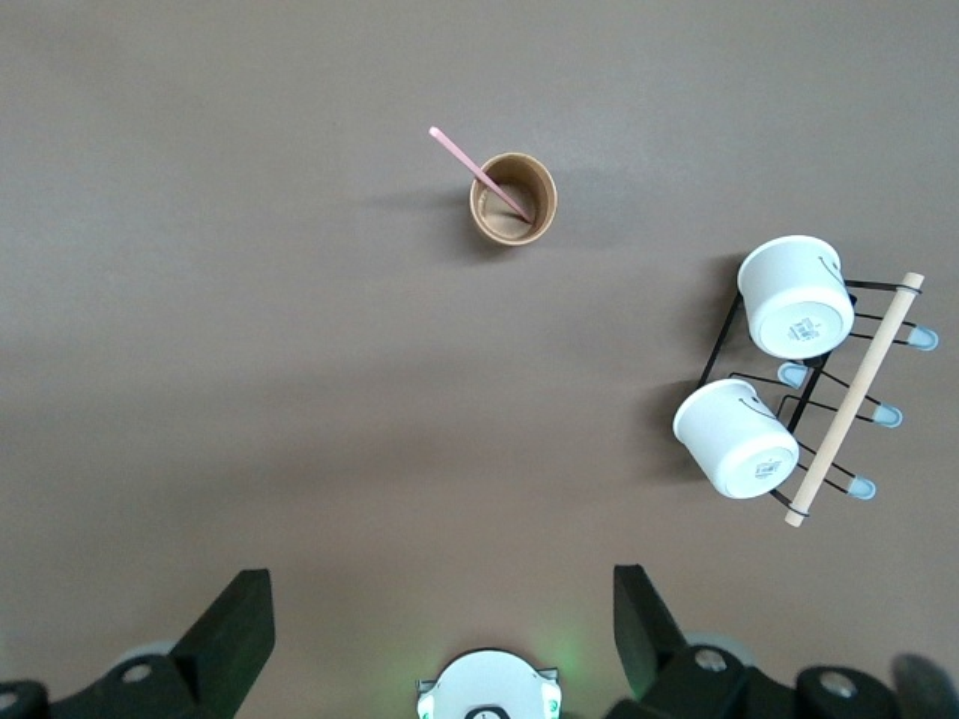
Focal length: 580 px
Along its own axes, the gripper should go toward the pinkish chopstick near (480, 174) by 0.012 m right and 0.188 m up.
